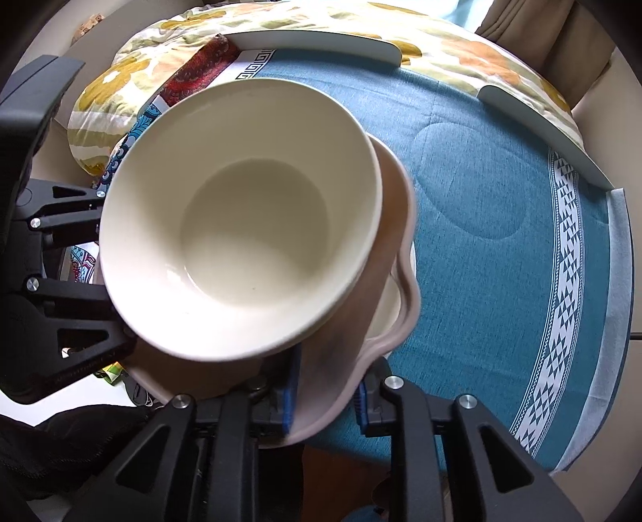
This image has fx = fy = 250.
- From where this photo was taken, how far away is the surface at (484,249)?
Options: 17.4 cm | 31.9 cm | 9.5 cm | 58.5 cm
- 17.4 cm
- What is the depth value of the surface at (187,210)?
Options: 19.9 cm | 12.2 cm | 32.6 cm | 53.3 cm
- 12.2 cm
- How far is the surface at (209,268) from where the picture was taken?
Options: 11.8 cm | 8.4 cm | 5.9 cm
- 11.8 cm
